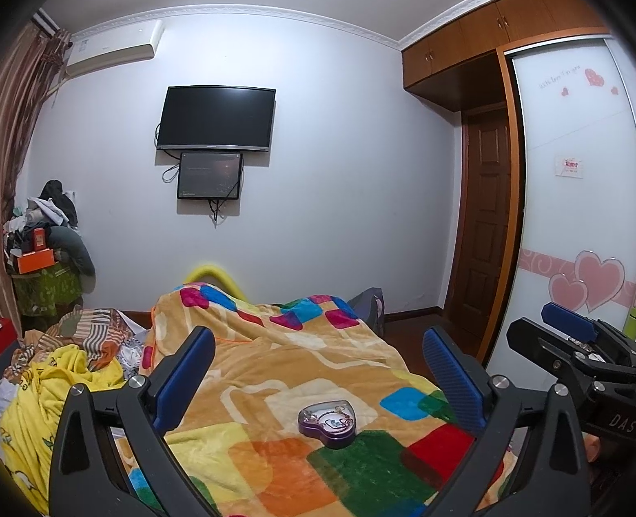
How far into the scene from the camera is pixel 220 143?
1.333 metres

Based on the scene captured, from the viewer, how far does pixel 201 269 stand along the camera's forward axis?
4.924 ft

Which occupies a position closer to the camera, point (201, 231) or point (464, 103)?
point (201, 231)

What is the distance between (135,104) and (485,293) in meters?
3.030

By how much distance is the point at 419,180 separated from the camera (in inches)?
76.52

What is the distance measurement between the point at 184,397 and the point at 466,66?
6.474ft

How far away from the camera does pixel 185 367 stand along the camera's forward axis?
84 mm

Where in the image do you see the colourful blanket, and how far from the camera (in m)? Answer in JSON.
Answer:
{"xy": [278, 362], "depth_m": 0.534}

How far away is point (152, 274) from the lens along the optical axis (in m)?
1.419

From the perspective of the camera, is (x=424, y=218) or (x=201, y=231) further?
(x=424, y=218)

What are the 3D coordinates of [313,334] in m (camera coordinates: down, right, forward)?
(0.280, -0.015, 0.893)

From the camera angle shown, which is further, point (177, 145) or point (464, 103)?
point (464, 103)

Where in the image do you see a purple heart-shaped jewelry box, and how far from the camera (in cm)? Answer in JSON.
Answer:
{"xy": [328, 424], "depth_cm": 35.9}

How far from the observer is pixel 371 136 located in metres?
1.717

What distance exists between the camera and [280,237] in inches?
65.69

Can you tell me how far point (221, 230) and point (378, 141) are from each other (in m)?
1.316

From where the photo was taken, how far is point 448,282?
2.215 meters

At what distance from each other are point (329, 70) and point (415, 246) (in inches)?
63.31

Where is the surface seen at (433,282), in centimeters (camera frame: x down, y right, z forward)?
(23.8, 111.4, 225.0)
